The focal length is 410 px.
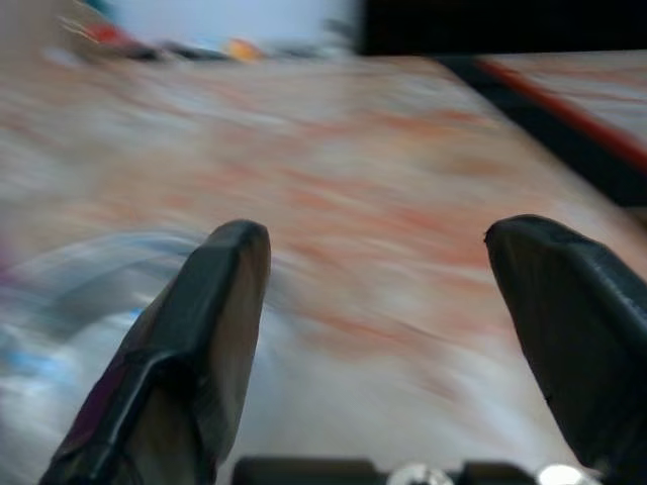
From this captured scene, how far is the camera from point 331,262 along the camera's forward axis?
1.016ft

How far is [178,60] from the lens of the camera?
0.900 metres

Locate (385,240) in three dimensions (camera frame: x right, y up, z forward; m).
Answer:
(0.051, -0.001, 0.331)

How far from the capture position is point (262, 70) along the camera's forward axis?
925 millimetres

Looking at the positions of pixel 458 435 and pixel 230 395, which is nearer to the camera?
pixel 230 395

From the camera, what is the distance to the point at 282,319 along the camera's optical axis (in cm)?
25.6

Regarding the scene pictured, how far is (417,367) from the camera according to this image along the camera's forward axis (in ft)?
0.728

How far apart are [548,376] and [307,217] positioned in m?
0.299

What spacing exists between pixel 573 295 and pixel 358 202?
0.323 metres

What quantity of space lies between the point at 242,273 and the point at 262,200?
1.068ft

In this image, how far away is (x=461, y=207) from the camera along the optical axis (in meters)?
0.372

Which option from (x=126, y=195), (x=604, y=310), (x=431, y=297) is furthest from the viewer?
(x=126, y=195)

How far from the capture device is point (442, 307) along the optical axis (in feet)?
0.862

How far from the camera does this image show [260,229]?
0.303ft

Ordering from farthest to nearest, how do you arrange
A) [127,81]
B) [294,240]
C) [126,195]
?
[127,81] > [126,195] > [294,240]

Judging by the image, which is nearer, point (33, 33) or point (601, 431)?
point (601, 431)

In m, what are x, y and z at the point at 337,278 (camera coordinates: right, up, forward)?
(0.010, -0.028, 0.293)

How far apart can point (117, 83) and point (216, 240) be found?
0.924m

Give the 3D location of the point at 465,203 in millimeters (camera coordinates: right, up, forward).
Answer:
(133, 34, 379)

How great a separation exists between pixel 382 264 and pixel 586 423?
9.43 inches

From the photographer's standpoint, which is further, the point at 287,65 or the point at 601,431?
the point at 287,65

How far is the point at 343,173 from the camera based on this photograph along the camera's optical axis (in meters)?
0.443

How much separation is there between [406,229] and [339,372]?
0.161 metres
